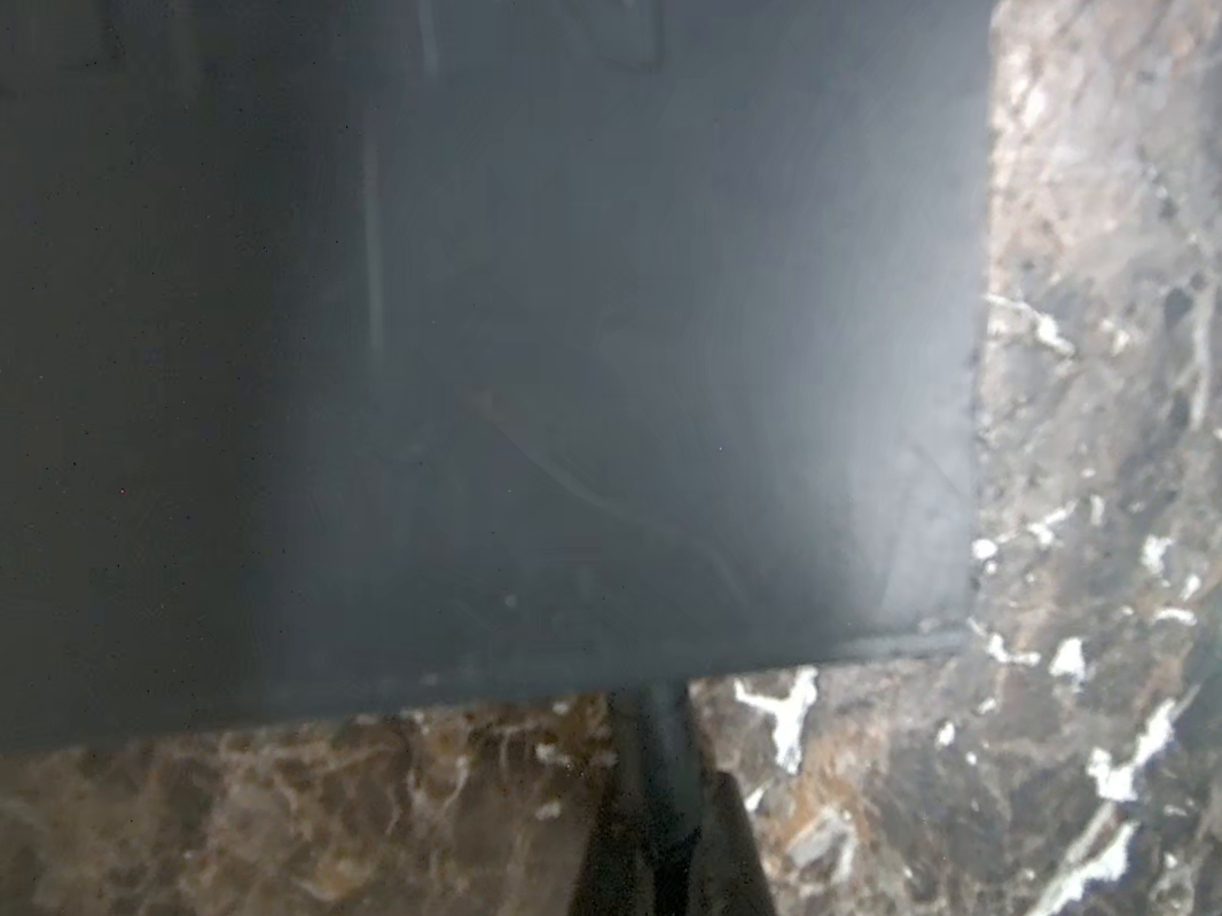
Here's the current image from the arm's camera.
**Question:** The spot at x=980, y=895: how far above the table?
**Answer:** approximately 0.0 cm

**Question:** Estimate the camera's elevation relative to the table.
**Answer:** approximately 8.3 cm

